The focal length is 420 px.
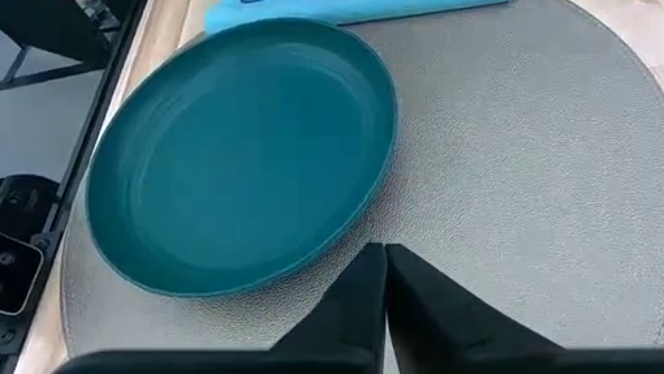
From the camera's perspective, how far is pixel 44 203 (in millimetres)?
303

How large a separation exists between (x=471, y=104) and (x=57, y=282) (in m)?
0.286

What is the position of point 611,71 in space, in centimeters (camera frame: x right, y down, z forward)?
(16.4, -6.8, 24.1)

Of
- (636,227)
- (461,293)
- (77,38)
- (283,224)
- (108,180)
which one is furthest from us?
(77,38)

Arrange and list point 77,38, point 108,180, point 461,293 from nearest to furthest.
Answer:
1. point 461,293
2. point 108,180
3. point 77,38

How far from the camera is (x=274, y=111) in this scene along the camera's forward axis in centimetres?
28.5

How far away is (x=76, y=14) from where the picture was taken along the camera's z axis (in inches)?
67.52

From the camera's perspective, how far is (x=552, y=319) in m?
0.186

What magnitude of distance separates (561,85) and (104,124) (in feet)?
1.104

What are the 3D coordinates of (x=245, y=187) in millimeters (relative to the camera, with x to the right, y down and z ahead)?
(-53, 0, 262)

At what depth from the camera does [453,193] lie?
9.04 inches

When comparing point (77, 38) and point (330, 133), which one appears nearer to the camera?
point (330, 133)

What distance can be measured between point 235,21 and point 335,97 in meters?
0.128

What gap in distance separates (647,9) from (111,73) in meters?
0.413

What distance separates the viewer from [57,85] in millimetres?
1834

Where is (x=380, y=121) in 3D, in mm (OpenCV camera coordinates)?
(29, -39, 249)

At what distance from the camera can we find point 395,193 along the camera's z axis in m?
0.240

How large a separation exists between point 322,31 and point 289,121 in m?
0.066

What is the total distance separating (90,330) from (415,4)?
0.302 meters

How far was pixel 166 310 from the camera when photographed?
0.242m

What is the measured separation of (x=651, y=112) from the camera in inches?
8.69

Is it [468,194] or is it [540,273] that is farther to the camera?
[468,194]

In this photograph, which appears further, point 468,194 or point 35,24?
point 35,24
